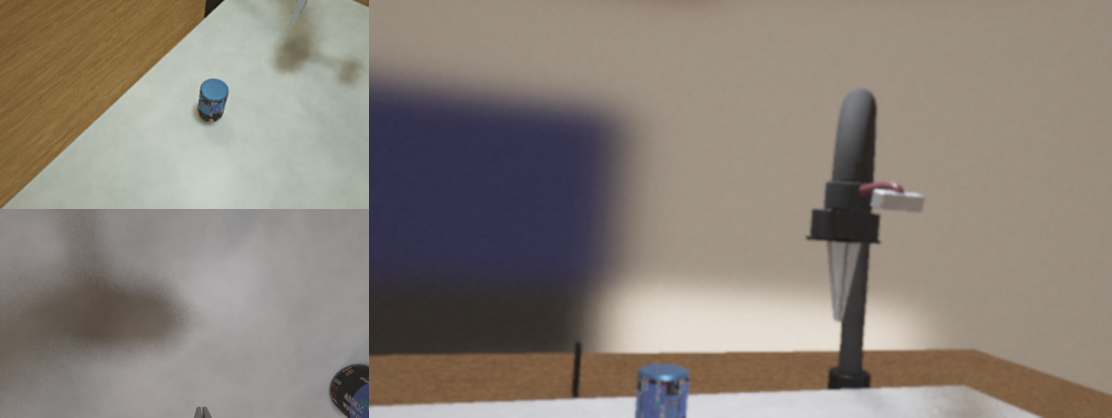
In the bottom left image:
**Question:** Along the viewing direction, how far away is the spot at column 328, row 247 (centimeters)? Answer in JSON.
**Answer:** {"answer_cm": 34.8}

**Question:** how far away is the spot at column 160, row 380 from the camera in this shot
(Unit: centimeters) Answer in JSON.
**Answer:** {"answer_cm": 38.4}

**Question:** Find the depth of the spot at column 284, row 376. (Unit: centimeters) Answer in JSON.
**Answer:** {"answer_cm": 38.4}

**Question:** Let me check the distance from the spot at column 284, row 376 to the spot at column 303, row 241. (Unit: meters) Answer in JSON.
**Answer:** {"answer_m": 0.187}

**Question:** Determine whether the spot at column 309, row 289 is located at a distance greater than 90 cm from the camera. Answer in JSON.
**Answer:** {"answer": false}

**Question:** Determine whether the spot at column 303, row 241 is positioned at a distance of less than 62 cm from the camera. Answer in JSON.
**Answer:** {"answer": true}

